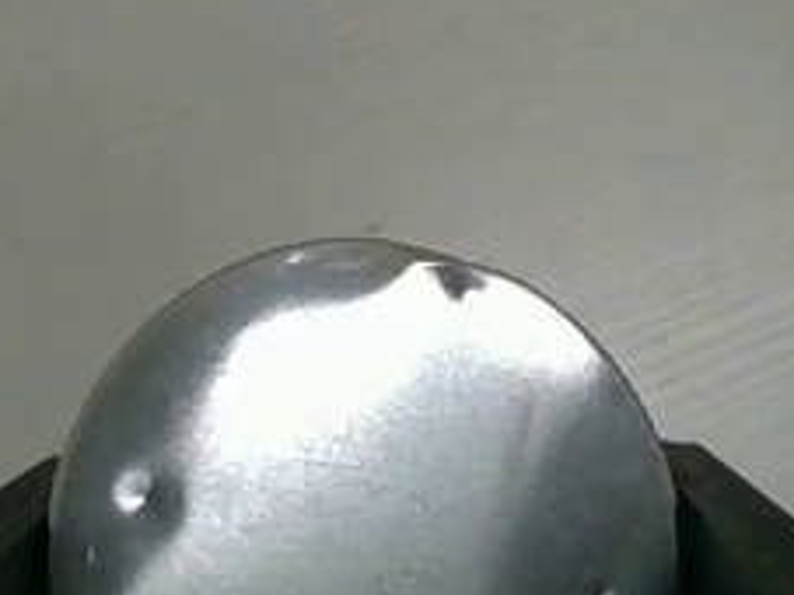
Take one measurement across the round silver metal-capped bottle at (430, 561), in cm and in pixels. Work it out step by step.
Real span ~ 5.4 cm
Endpoints: (54, 561), (673, 561)
Apparent span = 673 - 54 = 619 px
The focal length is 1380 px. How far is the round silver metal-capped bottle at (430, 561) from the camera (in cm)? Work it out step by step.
Depth = focal length * real span / apparent span = 1380 * 5.4 / 619 = 12.0 cm
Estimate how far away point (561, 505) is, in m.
0.12
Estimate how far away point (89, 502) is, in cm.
12.1
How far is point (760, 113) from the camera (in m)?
0.32
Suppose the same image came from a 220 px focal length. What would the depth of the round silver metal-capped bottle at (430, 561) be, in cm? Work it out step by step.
Depth = focal length * real span / apparent span = 220 * 5.4 / 619 = 1.9 cm
